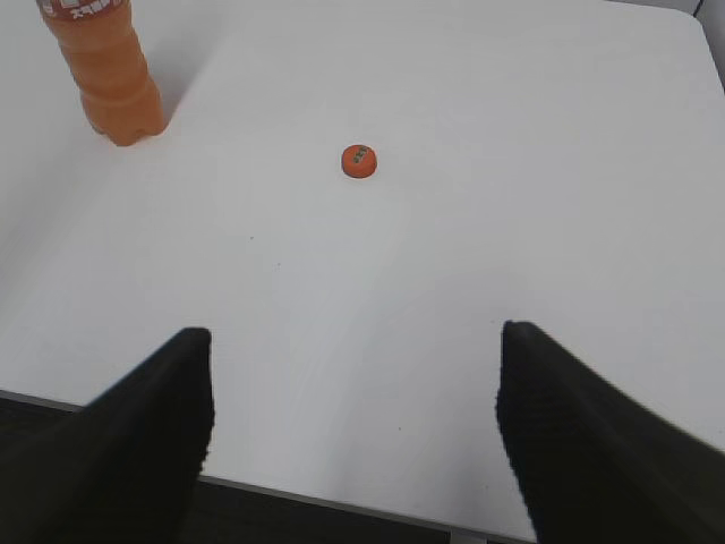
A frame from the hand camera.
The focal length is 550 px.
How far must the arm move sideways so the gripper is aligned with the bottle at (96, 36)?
18.2 cm to the left.

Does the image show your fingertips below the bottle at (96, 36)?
Yes.

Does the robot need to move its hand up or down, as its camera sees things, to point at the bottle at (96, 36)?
Up.

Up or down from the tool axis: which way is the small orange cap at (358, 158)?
Down.

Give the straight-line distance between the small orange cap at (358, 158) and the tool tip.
34.6 cm.

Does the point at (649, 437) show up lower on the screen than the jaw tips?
Yes.

